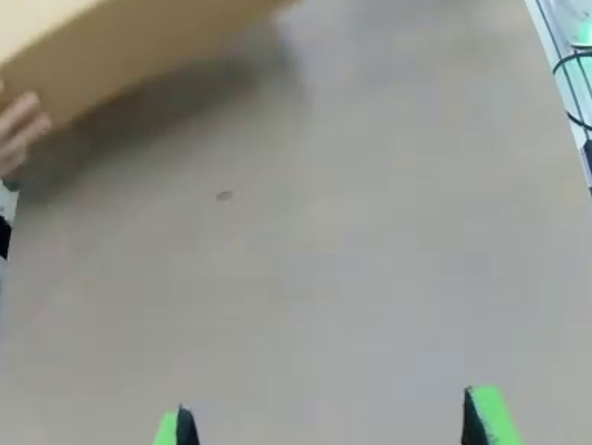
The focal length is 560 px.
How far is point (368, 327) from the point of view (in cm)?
46.3

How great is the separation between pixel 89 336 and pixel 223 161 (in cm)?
21.5

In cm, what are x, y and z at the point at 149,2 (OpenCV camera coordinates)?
(-11.2, -17.1, 39.8)

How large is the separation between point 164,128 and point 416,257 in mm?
296

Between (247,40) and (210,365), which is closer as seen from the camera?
(210,365)

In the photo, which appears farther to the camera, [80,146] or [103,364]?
[80,146]

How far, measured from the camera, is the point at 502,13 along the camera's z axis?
1.959ft

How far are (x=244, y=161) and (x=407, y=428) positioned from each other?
0.295 m

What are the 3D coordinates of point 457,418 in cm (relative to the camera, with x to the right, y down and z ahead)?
(13.3, 15.8, 42.1)

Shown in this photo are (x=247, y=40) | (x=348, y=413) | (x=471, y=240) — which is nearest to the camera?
(x=348, y=413)

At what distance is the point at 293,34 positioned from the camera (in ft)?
2.022

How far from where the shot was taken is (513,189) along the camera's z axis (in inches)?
19.73

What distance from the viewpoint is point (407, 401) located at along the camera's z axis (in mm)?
433

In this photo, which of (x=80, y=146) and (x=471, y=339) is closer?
(x=471, y=339)

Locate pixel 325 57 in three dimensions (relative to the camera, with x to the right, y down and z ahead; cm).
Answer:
(3.3, -18.2, 59.5)

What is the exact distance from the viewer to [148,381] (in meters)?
0.466

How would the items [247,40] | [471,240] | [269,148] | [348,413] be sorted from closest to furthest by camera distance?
[348,413], [471,240], [269,148], [247,40]

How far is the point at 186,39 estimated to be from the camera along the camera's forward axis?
44.1cm

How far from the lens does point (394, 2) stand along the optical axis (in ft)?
2.037

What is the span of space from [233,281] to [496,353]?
23.9 cm

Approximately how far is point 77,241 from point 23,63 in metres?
0.201

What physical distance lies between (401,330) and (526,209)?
0.168 metres

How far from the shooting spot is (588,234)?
0.472 meters
